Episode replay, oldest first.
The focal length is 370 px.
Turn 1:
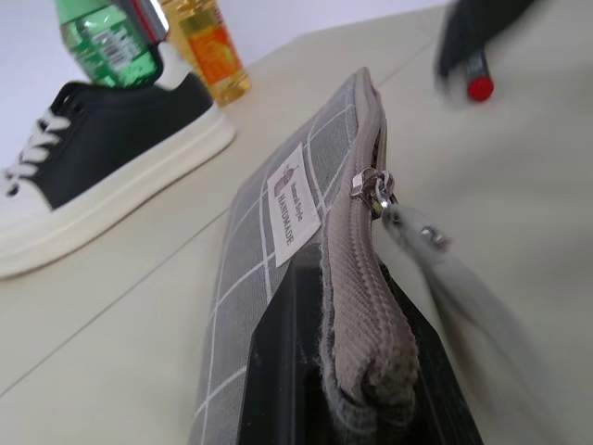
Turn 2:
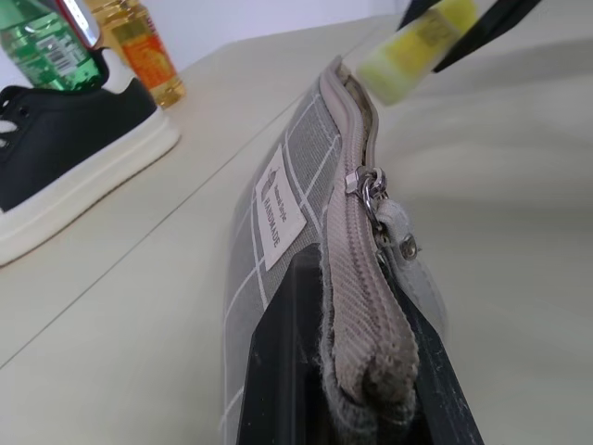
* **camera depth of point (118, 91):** 13.7 inches
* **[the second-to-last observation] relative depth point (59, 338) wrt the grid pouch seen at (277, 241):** 3.3 inches
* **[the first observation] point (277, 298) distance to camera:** 2.8 inches
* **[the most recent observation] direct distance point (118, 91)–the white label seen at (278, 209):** 11.6 inches
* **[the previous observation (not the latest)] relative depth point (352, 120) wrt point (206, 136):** -8.9 inches
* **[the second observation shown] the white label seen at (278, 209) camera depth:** 5.3 inches
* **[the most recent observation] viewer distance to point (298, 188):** 5.0 inches
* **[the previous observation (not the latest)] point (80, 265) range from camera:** 11.3 inches
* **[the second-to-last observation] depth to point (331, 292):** 2.6 inches
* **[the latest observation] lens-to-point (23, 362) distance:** 8.2 inches
